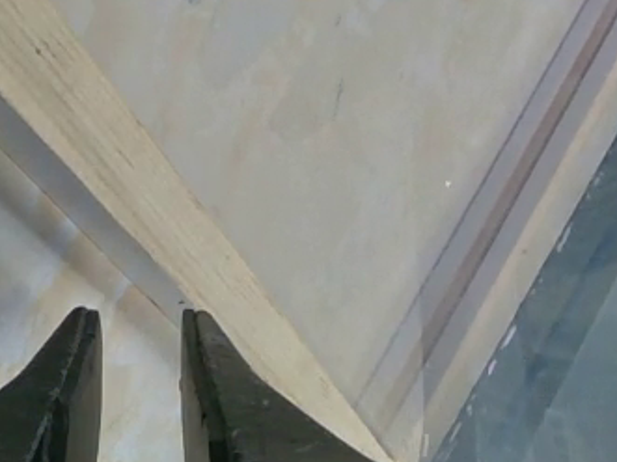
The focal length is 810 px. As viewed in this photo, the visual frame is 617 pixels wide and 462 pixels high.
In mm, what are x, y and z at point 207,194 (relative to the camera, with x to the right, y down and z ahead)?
(-24, -9, 192)

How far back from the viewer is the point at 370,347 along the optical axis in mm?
297

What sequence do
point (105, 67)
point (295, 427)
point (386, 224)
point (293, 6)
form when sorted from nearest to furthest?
point (295, 427) < point (105, 67) < point (293, 6) < point (386, 224)

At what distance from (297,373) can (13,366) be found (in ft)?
0.342

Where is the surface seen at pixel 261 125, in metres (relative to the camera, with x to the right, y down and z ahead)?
(-0.012, -0.026, 0.201)

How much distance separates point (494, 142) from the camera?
33.3 centimetres

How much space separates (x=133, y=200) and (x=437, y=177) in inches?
6.66

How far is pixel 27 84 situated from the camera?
0.393 feet

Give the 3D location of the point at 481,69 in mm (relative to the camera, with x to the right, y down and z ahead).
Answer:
(59, -57, 302)

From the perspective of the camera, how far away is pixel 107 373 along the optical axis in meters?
0.180

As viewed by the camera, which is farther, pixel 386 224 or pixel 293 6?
pixel 386 224

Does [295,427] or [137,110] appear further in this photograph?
[137,110]

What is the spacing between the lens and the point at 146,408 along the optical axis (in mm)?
198

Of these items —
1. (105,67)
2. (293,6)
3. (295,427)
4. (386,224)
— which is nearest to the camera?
(295,427)

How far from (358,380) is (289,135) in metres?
0.117

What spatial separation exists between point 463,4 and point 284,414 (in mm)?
206

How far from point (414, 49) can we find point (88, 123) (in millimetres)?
141

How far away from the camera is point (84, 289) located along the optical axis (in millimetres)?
165

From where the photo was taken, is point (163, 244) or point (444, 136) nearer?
point (163, 244)

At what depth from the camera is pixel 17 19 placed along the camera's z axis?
0.117 m

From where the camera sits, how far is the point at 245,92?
7.55 inches

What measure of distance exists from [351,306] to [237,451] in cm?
19.1

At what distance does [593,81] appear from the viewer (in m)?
0.369
